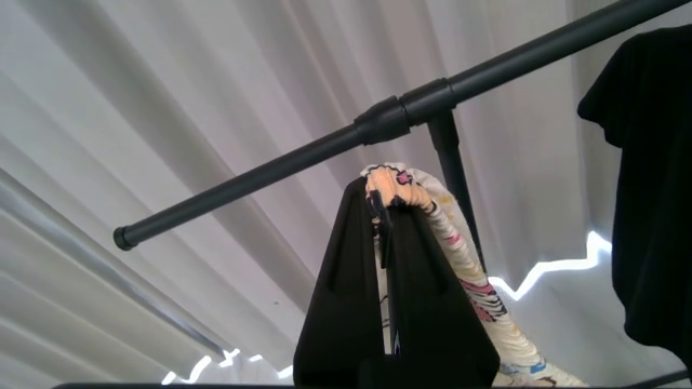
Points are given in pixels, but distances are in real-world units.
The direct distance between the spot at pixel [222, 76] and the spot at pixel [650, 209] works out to 0.827 m.
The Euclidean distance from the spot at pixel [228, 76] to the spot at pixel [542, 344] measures 1.218 m.
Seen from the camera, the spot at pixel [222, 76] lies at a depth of 0.778 m.
